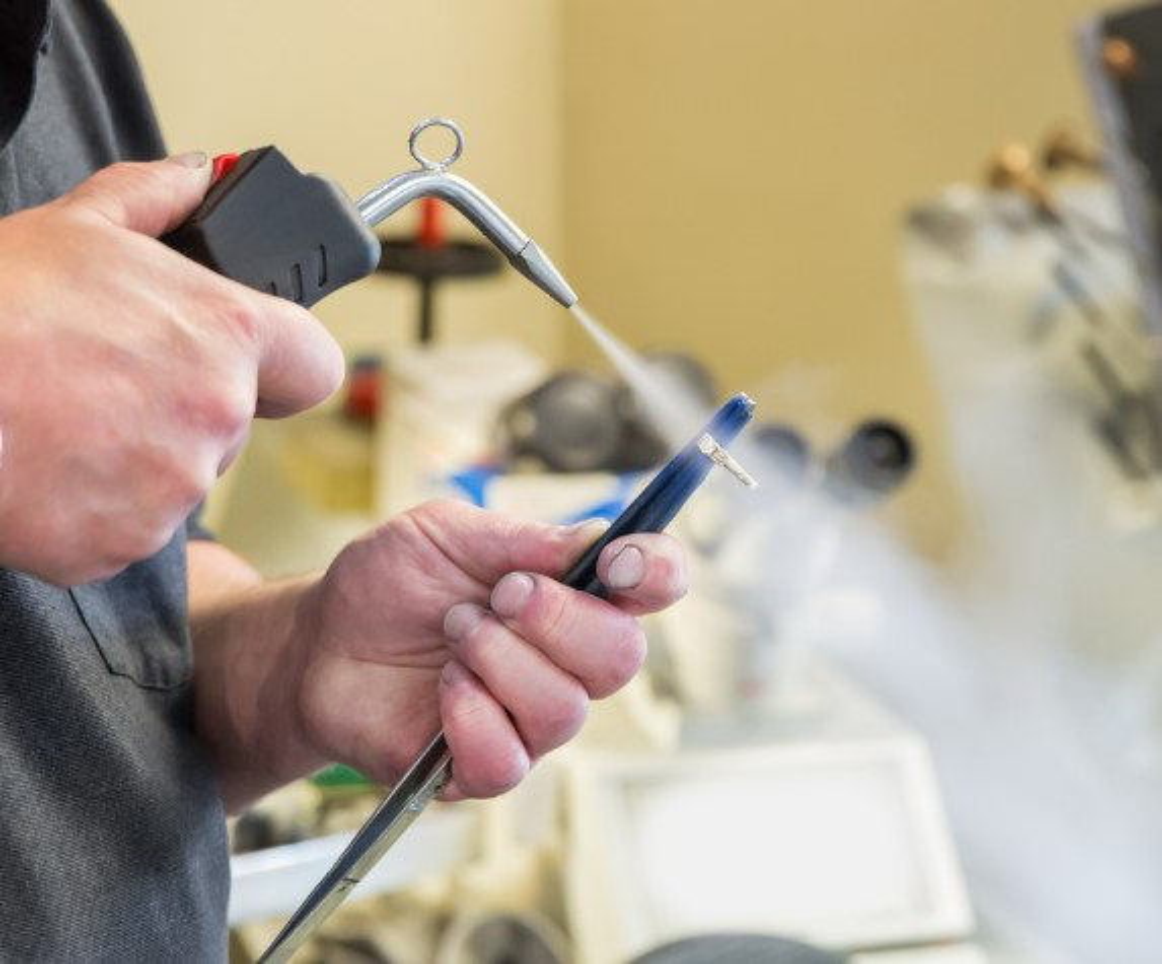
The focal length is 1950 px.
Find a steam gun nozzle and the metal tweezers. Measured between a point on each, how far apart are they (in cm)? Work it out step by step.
Steam gun nozzle: at (469, 208), depth ≈ 57.7 cm
Metal tweezers: at (437, 751), depth ≈ 62.0 cm
Gap across the image ≈ 16.7 cm
Depth gap = 62.0 - 57.7 = 4.3 cm
Straight-line distance = √(gap across the image² + depth gap²) = √(16.7² + 4.3²) = 17.2 cm
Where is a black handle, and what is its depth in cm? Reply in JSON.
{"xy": [278, 230], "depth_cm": 53.6}
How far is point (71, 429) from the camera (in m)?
0.48
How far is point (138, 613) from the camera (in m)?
0.66
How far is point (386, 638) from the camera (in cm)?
66.4
